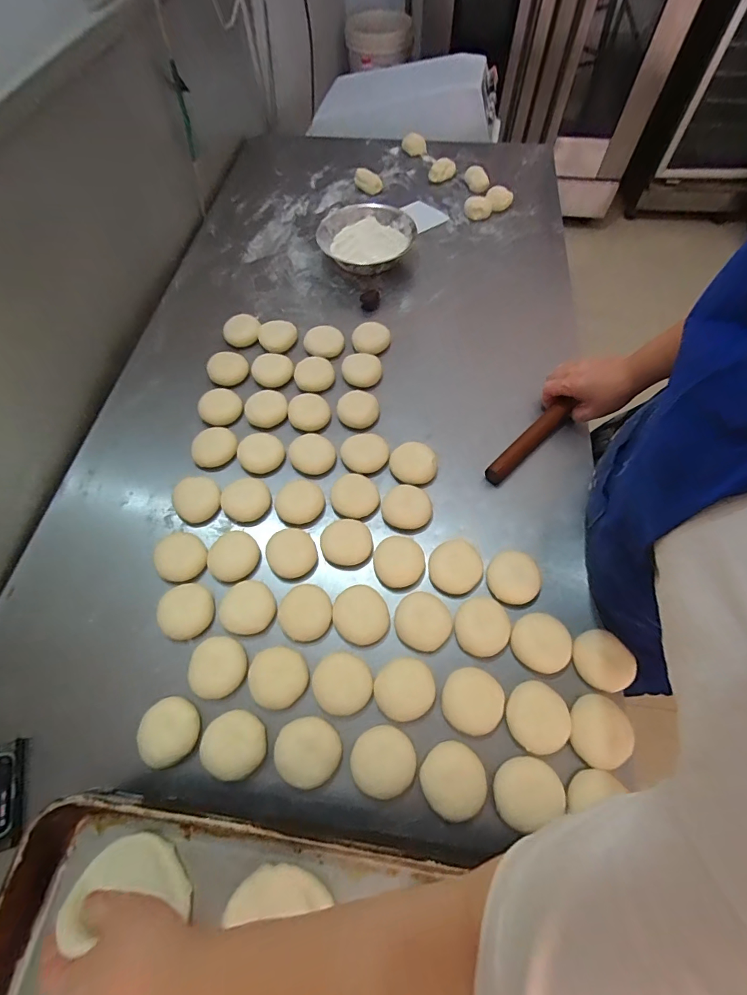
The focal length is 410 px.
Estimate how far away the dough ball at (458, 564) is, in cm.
53.1
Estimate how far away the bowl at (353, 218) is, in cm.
81.4
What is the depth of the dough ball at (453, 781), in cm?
42.3
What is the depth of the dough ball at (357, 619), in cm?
50.5
